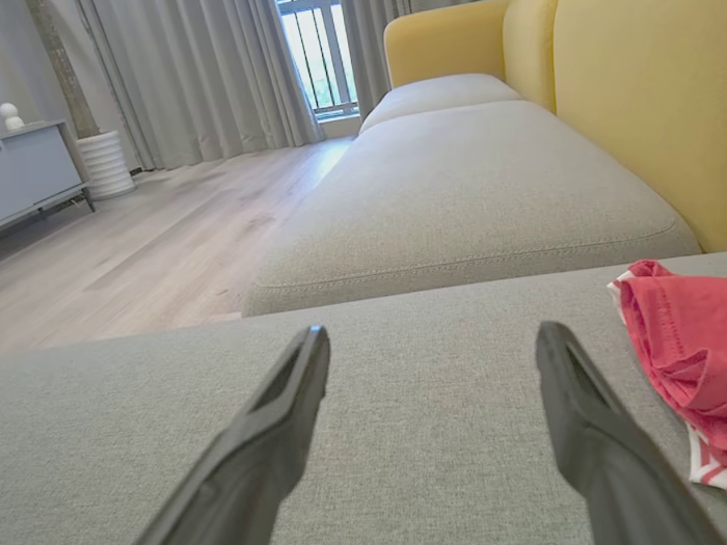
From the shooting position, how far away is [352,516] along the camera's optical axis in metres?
0.218

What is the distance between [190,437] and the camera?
0.969 feet

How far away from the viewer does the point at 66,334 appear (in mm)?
1499

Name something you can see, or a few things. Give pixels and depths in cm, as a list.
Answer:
- white ribbed planter [107, 165]: 322.2 cm

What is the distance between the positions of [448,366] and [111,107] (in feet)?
12.991

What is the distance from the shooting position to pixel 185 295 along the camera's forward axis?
1576 millimetres

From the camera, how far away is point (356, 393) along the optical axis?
29.8cm

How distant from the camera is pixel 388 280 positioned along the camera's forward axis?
1.916 feet

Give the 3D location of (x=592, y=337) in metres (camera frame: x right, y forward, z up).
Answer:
(0.141, 0.300, -0.040)

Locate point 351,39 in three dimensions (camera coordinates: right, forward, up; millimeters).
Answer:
(-71, 3457, 1521)

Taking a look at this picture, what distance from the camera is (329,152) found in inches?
128.76

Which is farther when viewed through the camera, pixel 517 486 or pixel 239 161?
pixel 239 161

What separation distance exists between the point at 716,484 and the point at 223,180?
312.7 centimetres

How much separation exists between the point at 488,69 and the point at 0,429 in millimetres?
2595

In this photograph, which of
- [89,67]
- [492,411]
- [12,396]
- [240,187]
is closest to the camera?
[492,411]

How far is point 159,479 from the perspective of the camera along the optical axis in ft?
0.886

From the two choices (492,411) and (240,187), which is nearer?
(492,411)

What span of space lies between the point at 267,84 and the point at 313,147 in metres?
0.576
